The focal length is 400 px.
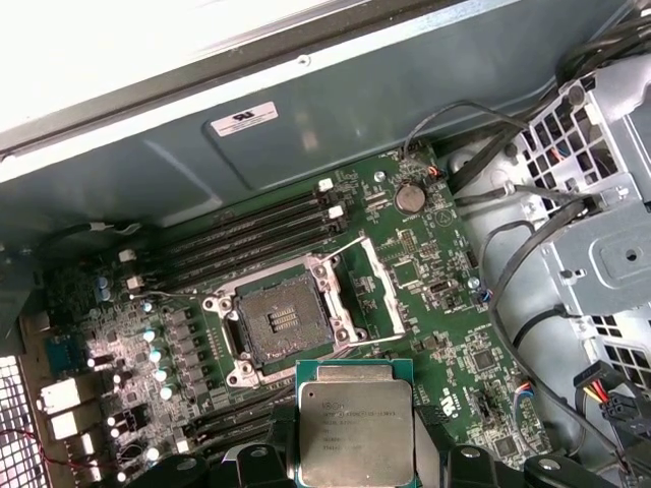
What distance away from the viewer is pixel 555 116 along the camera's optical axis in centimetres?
24.8

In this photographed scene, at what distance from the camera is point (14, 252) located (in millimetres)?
240

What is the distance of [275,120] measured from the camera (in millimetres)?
197

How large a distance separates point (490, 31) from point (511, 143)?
0.14m

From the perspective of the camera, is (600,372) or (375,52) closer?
(375,52)

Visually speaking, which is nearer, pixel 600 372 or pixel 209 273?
pixel 600 372

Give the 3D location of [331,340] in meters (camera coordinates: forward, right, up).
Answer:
(0.278, 0.004, -0.063)

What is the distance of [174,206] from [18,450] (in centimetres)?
17.0

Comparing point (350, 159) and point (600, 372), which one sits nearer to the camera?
point (600, 372)

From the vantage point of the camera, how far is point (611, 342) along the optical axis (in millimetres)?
268

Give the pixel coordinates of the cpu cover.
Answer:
[382,288]

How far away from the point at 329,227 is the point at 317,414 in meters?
0.16

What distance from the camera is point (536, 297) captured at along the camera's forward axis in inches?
11.40

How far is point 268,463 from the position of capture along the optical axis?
10.3 centimetres

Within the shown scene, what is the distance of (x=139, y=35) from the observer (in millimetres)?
337

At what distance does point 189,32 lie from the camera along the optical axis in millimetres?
336

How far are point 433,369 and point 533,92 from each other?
20.9 cm

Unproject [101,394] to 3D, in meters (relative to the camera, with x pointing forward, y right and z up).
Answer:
(0.280, -0.158, -0.102)
